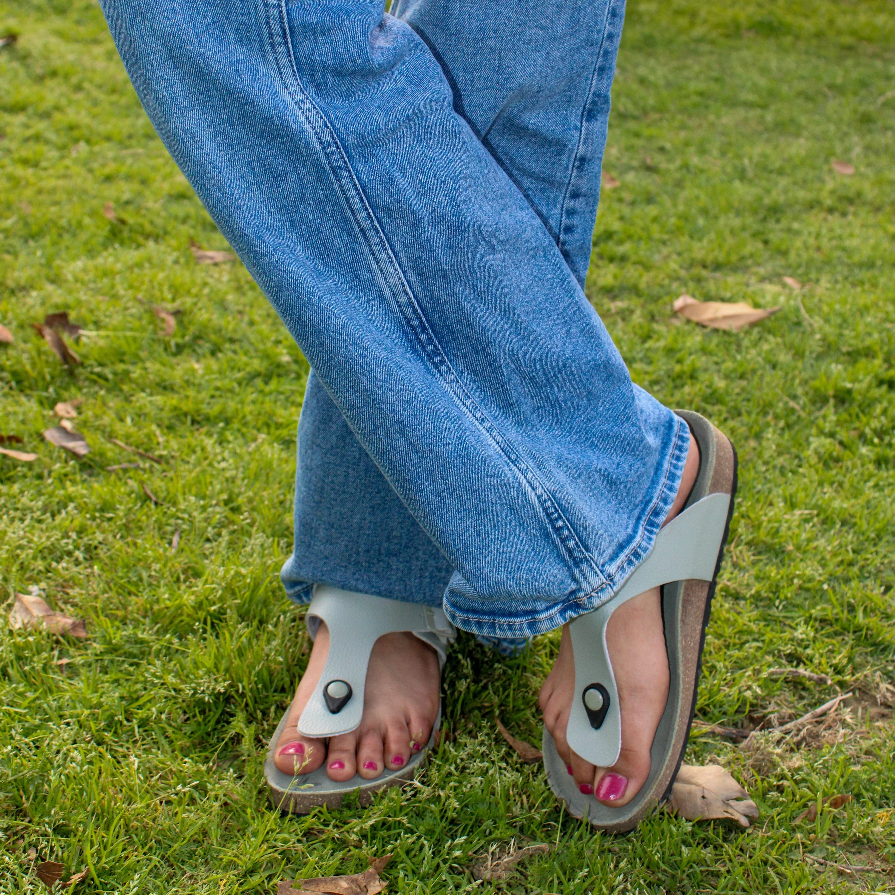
The estimated depth of the cork footbed located at column 678, row 647 from the camera is 26.3 in.
The range from the camera to the sandal located at column 682, row 626 is 26.6 in.
Of the two, the point at column 307, row 133 and the thong sandal strap located at column 590, row 627, the farther is the thong sandal strap located at column 590, row 627.
